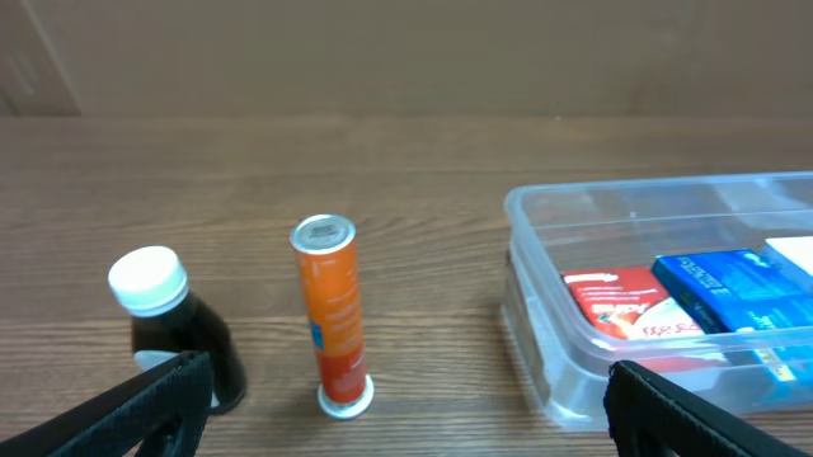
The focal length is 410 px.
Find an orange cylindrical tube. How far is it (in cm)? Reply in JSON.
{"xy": [323, 236], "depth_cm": 17.9}
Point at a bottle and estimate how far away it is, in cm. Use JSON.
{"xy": [175, 324], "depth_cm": 20.6}
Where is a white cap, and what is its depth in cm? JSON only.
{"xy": [147, 273], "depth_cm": 19.3}
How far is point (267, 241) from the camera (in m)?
0.382
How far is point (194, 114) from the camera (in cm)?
59.5
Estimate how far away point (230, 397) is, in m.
0.249
